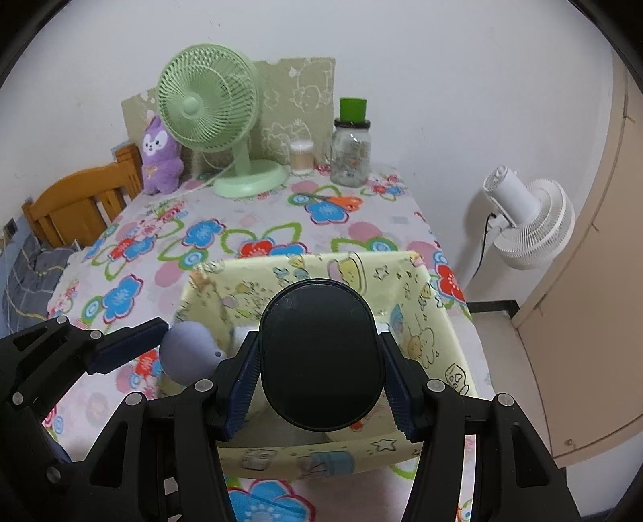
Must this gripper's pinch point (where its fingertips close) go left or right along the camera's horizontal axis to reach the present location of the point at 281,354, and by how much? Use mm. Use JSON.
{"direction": "left", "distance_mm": 19}

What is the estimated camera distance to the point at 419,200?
2.174ft

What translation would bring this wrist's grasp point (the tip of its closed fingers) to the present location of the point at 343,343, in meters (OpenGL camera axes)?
(0.010, 0.006, 0.021)

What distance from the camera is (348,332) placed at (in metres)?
0.111

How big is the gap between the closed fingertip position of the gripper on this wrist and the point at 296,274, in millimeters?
86

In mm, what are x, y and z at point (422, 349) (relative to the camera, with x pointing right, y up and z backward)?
(80, -58, -174)

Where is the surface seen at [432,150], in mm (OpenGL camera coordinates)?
(300, 331, -550)

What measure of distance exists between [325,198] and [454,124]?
16.59 inches

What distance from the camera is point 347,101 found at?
37.5 centimetres

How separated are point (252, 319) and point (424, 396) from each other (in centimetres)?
19.5

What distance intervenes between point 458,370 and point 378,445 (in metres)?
0.070

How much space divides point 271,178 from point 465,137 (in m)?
0.521

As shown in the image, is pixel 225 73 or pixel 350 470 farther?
pixel 225 73

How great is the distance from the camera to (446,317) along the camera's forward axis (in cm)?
15.6

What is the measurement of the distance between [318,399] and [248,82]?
0.411m

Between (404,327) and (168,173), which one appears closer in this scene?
(404,327)

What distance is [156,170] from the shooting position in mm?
471

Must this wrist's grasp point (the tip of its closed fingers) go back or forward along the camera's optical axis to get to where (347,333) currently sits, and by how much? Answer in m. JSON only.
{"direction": "back", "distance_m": 0.018}

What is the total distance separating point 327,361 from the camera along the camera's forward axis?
104mm

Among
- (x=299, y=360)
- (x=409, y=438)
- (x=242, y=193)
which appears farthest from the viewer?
(x=242, y=193)

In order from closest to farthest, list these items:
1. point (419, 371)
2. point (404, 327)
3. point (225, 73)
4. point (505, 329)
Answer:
1. point (419, 371)
2. point (404, 327)
3. point (225, 73)
4. point (505, 329)

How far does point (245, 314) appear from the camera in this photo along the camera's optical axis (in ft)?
0.764

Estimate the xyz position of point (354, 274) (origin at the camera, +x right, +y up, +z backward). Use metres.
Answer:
(0.029, 0.000, -0.209)

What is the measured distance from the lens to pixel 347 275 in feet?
0.685

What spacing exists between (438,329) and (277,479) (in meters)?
0.140

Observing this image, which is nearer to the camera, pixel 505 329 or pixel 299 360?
pixel 299 360

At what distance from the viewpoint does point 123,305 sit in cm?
27.8
